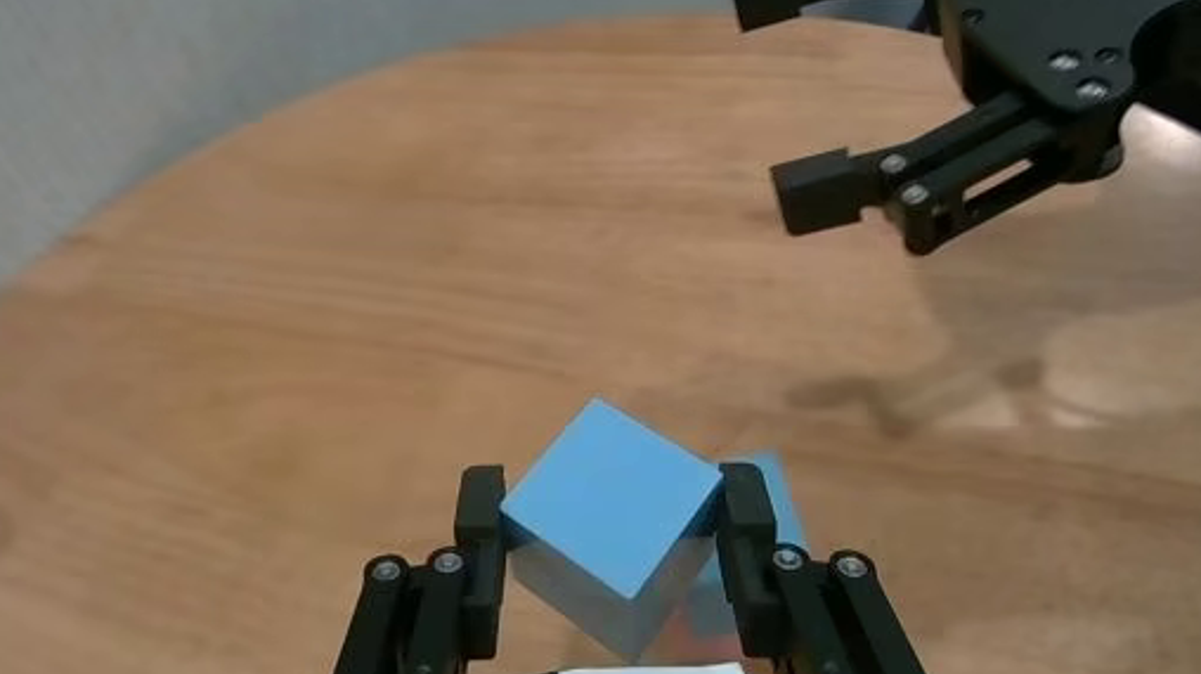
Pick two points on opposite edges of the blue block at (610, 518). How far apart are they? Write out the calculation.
Real size: about 3.7 cm
Opposite edges: (536, 464), (692, 579)
Apparent size = sqrt((692 - 536)^2 + (579 - 464)^2) = 194 px
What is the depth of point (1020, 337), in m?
0.305
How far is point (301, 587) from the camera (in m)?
0.291
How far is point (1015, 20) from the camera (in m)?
0.210
